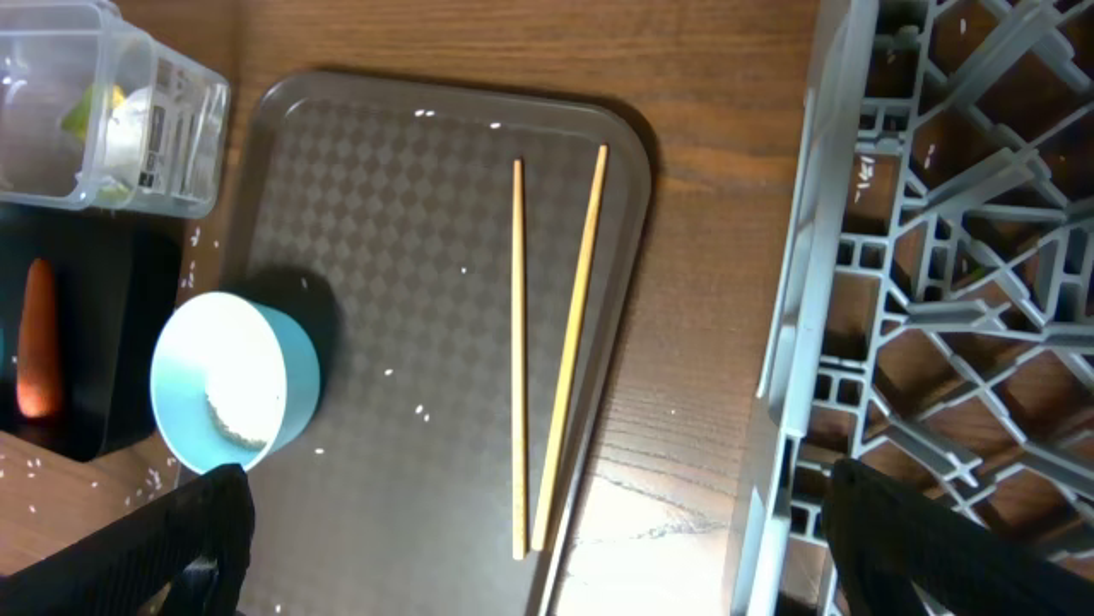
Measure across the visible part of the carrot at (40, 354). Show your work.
Real size ≈ 13.6 cm
Opposite edges: (40, 259), (40, 418)
Apparent size = 418 − 259 = 159 px
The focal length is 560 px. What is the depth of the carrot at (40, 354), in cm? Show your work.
Distance from the camera = focal length × real size / apparent size = 560 × 13.6 / 159 = 47.9 cm
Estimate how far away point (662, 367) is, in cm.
31.4
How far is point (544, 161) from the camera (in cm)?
33.7
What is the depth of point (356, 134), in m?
0.39
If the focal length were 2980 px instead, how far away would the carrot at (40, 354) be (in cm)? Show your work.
Distance from the camera = focal length × real size / apparent size = 2980 × 13.6 / 159 = 254.9 cm
